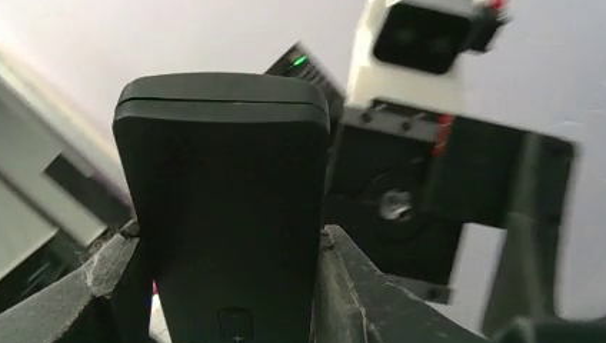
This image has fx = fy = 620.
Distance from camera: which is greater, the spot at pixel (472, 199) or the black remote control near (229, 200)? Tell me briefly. That's the spot at pixel (472, 199).
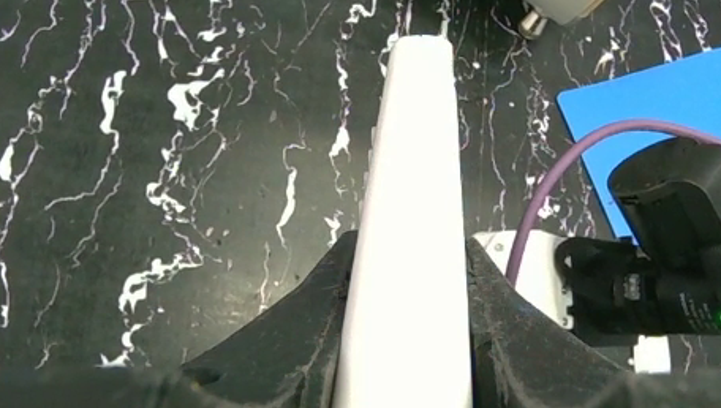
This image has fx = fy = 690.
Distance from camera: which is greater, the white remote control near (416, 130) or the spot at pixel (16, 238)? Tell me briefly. That's the spot at pixel (16, 238).
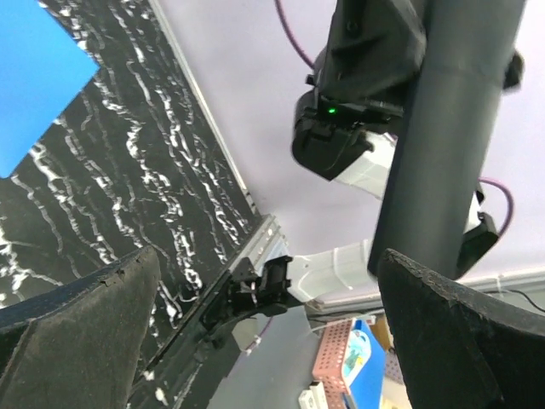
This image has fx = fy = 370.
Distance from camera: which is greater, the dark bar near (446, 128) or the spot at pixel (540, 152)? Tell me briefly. That's the spot at pixel (540, 152).
